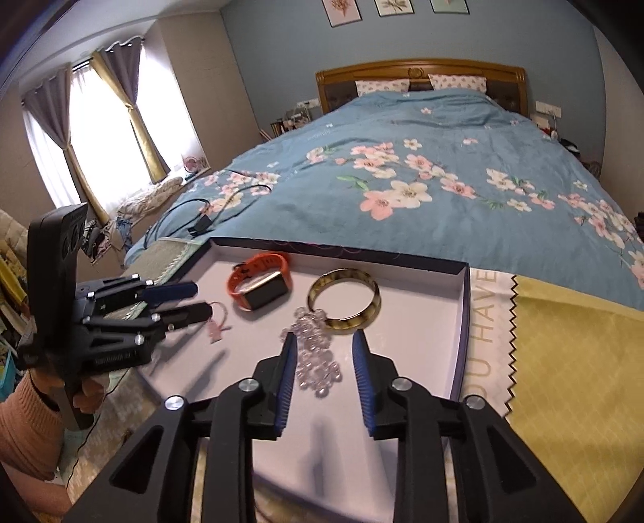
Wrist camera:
Camera-to-point column 460, row 203 range?
(A) 40.3 cm
(B) 57.3 cm
A
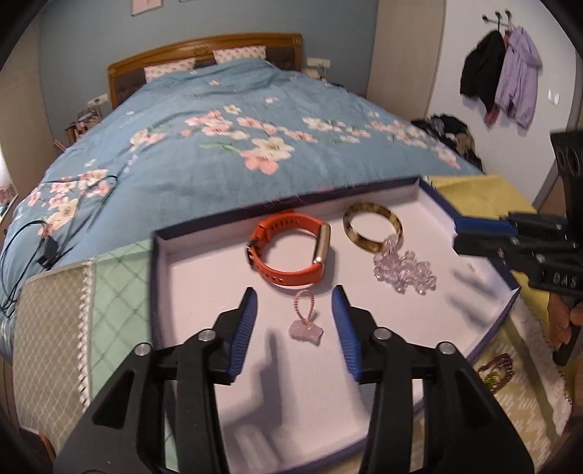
Camera-to-orange watch at column 288, row 252 range?
(A) 19.0 cm
(B) 28.7 cm
A
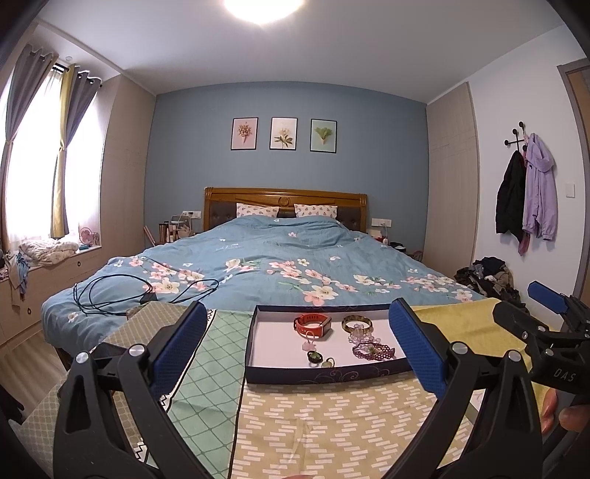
Camera-to-blue floral bed at column 280, row 273 range?
(A) 173.0 cm
(B) 19.9 cm
(C) 84.1 cm
(D) 40.9 cm
C
